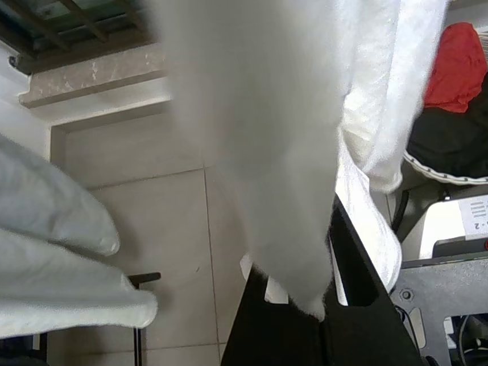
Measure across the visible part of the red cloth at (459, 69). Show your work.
Real size ≈ 20.1 cm
Edges: (448, 110), (472, 25)
Size in pixels = √((472 − 448)² + (110 − 25)²) = 88 px
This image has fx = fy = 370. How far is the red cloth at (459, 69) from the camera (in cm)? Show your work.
Depth = focal length × real size ÷ size in pixels = 370 × 20.1 ÷ 88 = 84.5 cm
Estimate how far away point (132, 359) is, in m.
1.258
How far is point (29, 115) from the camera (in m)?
1.321
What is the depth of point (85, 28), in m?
1.160
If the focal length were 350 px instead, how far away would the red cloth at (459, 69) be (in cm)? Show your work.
Depth = focal length × real size ÷ size in pixels = 350 × 20.1 ÷ 88 = 79.9 cm
